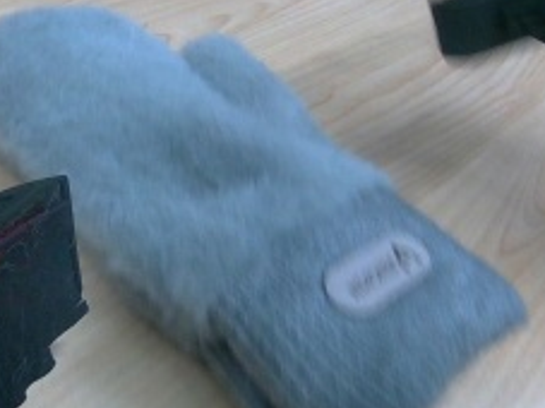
Give the pixel coordinates of a small oval label. 378,274
Would you say point 358,78 lies more than 17 cm from where the camera is? Answer yes or no. Yes
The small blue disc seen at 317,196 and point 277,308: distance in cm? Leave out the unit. Not in this picture
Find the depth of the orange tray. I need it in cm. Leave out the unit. Can't see any orange tray
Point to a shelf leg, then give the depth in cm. Shelf leg not found
